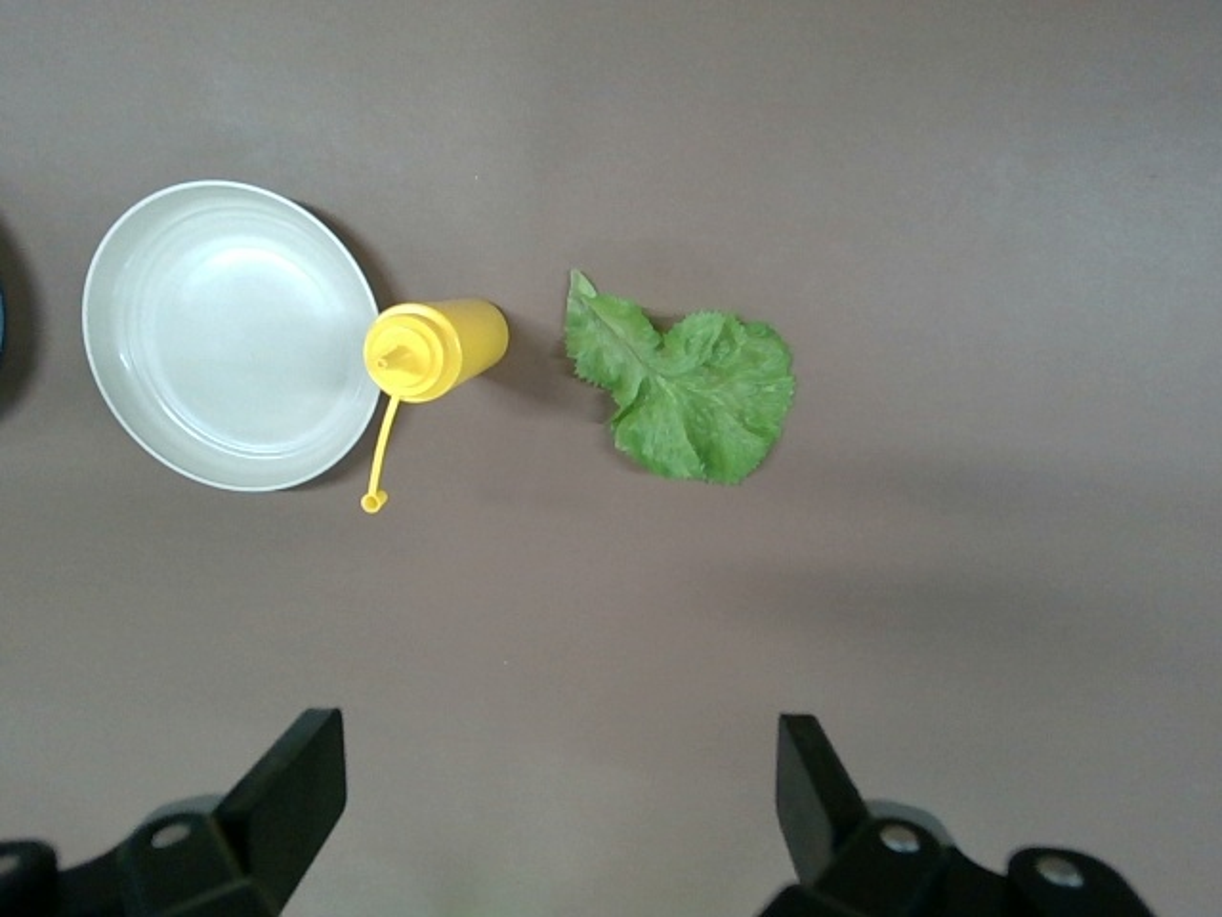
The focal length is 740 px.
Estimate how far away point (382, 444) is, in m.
0.369
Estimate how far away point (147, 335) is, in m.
0.489
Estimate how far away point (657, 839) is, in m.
0.577
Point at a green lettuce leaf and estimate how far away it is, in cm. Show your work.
Position in the image: (701, 390)
Endpoints: (573, 361), (783, 419)
Apparent size = sqrt((783 - 573)**2 + (419 - 361)**2) = 218 px
Real size ~ 14.2 cm
Distance = focal length * real size / apparent size = 740 * 14.2 / 218 = 48.2 cm
